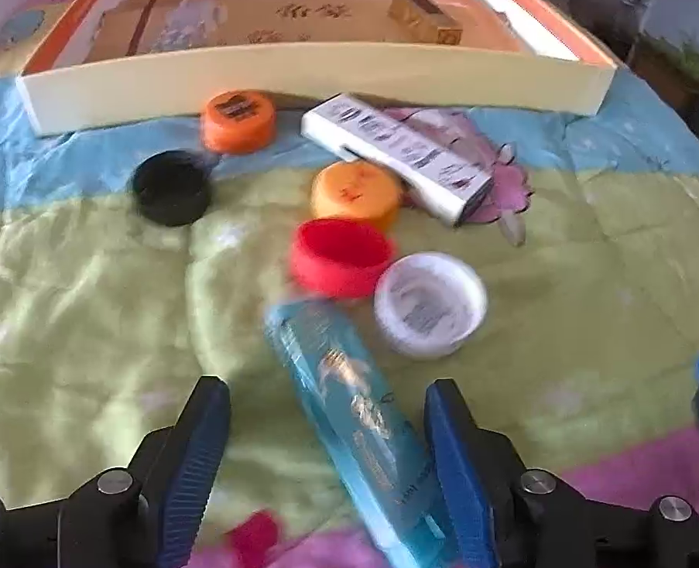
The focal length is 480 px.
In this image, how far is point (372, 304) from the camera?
0.479ft

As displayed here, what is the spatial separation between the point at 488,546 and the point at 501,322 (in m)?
0.090

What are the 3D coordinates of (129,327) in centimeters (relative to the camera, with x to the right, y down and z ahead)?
(-6.7, 1.4, 13.4)

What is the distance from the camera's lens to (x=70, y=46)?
0.211m

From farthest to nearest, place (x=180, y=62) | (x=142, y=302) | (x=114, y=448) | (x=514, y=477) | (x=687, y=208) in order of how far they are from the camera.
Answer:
(x=687, y=208) > (x=180, y=62) > (x=142, y=302) > (x=114, y=448) > (x=514, y=477)

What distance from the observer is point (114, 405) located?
11.9 centimetres

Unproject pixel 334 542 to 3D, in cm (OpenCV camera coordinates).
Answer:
(-0.3, 6.3, 10.5)

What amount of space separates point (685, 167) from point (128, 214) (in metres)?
0.288

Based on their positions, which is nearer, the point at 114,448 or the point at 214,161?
the point at 114,448

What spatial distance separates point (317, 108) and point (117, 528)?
0.563ft

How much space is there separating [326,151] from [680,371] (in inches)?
6.46

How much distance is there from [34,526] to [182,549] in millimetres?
28

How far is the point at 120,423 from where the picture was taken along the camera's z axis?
116 millimetres

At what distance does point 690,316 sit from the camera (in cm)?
15.8

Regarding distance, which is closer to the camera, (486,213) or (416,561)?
(416,561)

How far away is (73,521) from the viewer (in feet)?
0.200

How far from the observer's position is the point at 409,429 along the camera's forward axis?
11.5 centimetres

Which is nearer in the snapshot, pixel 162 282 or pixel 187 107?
pixel 162 282

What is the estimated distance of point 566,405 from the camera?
0.132 metres

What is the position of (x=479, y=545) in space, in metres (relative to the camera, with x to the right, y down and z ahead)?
(0.022, 0.045, 0.071)

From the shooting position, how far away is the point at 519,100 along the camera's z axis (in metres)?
0.224

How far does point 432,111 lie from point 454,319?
11.1 cm

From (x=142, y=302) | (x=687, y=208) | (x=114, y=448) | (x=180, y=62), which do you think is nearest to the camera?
(x=114, y=448)
